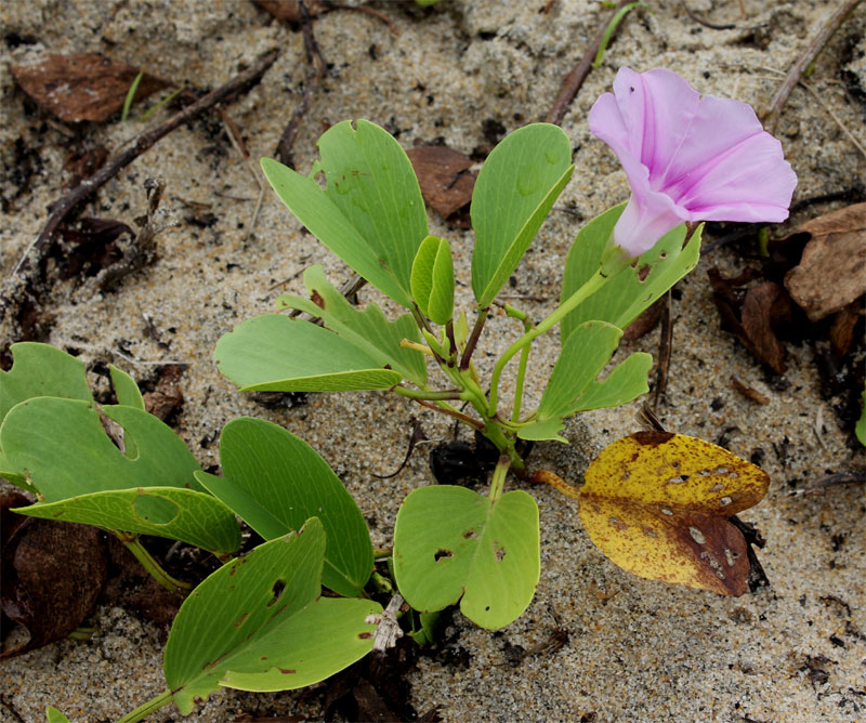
the dark organic debris located at 82,86 aperture needed: 23 mm
the dark organic debris located at 82,86 major axis length: 52 mm
the flower tube real width: 50 mm
the small stick located at 664,352 span across: 3 mm
the yellow fallen leaf located at 672,510 aperture needed: 43 mm
the yellow fallen leaf located at 672,510 vs the small stick located at 664,352 nearer: The yellow fallen leaf
camera proximity the dark organic debris located at 82,86 vs the flower tube: The flower tube
